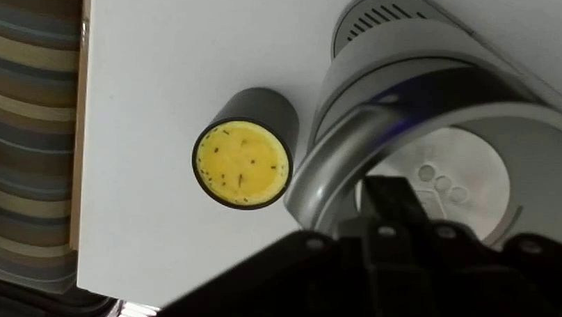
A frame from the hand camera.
Between the point at 52,168 and the point at 534,76, the one closer to the camera is the point at 534,76.
The distance from the camera to the point at 279,141 is 447 mm.
The actual distance between the point at 534,76 and the point at 279,141 is close to 256 mm.
The point at 12,270 and the point at 52,168 are 187 mm apart.
